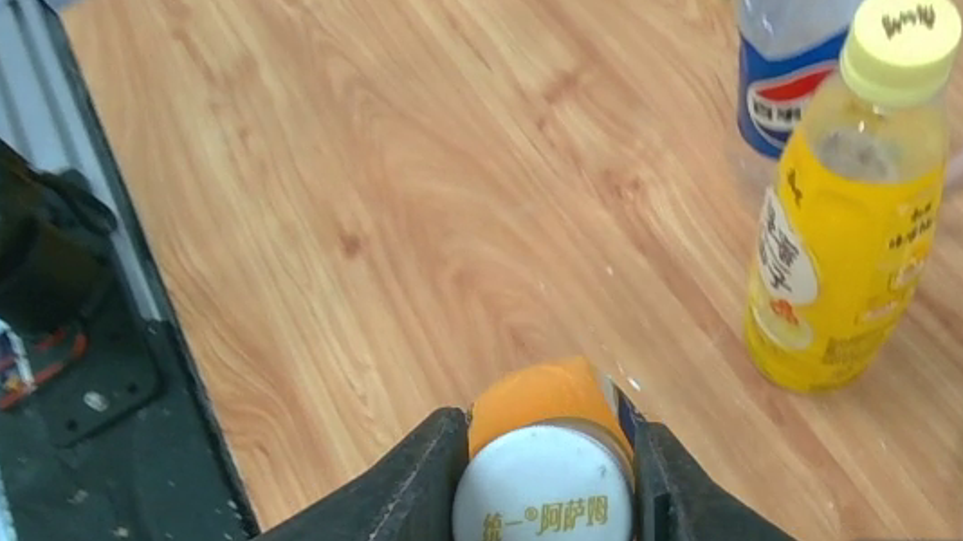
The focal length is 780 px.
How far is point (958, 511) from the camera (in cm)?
36.6
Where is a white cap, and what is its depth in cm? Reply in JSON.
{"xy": [543, 487], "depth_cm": 12.0}
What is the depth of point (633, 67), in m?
0.50
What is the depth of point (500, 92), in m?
0.51
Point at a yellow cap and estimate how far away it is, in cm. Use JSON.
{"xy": [906, 31], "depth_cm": 21.1}
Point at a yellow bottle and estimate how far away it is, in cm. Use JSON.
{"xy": [852, 199], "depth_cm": 25.3}
